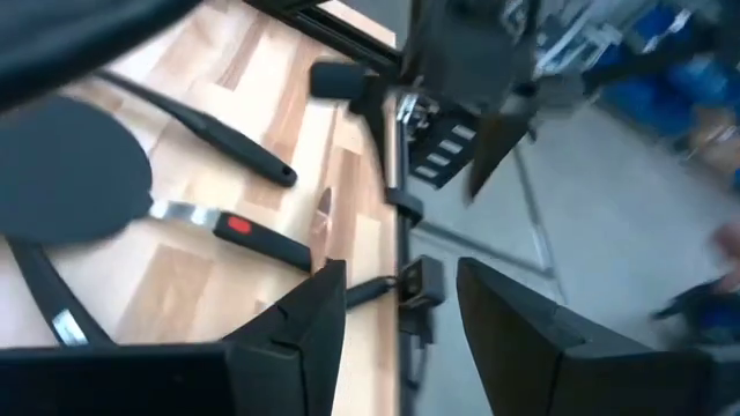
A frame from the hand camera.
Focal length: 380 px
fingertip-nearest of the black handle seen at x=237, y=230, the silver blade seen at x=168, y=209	The black handle.
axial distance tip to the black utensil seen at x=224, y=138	28.9 cm.
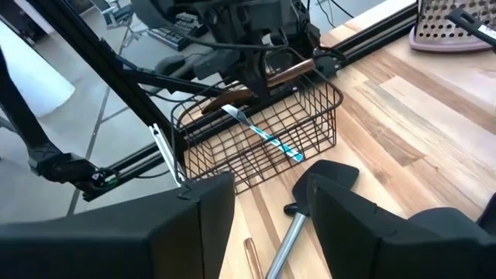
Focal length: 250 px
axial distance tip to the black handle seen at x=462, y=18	26.8 cm.
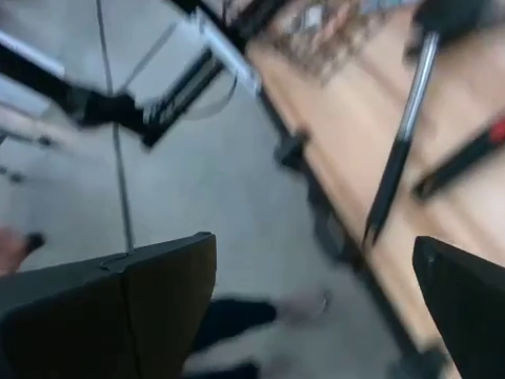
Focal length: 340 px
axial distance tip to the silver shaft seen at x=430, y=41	31.0 cm.
